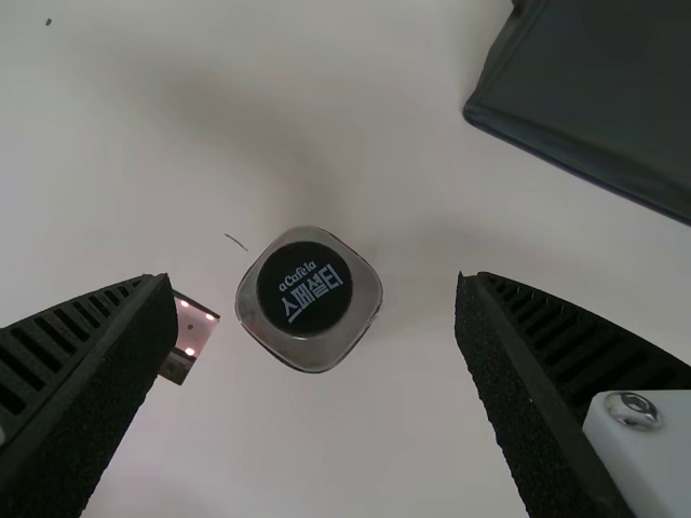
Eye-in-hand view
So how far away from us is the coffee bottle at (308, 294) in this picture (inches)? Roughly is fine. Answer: 7 inches.
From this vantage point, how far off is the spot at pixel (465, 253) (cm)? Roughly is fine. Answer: 34 centimeters.
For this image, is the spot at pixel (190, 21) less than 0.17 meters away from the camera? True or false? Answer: False.
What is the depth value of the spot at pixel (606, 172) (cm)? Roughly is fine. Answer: 34 centimeters.
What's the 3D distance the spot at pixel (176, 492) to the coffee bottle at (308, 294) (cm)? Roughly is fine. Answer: 23 centimeters.
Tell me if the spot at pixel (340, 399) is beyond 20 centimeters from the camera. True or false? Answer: True.
